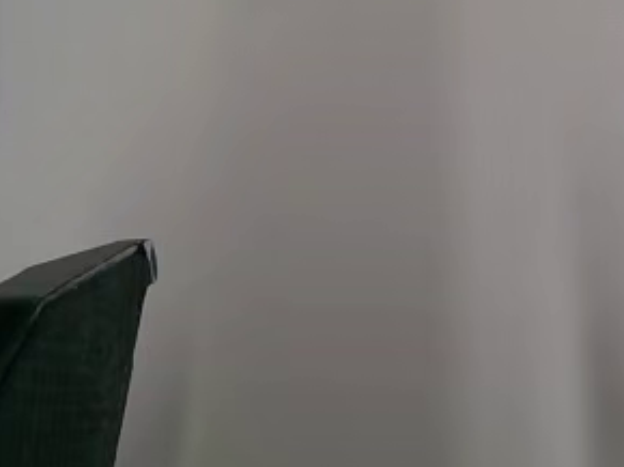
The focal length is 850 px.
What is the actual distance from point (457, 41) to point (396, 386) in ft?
0.242

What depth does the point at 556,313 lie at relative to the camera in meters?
0.152

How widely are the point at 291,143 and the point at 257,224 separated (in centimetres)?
1.9

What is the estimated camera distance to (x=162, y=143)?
0.177 m

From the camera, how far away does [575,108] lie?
166 millimetres

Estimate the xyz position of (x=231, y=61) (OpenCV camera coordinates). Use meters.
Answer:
(-0.017, -0.037, 0.182)

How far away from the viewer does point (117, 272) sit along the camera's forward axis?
98mm

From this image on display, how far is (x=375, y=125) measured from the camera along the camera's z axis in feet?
0.564

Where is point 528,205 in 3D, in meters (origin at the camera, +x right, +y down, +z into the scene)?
(0.042, -0.005, 0.161)

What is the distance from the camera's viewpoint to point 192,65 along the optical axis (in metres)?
0.183

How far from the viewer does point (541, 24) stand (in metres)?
0.175

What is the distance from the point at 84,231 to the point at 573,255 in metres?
0.094

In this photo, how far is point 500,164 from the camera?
0.540ft

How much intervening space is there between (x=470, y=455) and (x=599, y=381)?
26 millimetres

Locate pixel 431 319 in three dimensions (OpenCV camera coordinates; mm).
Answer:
(22, 16, 155)

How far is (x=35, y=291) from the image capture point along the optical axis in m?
0.082

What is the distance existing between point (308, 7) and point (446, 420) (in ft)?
0.305

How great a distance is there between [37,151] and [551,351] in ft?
0.359
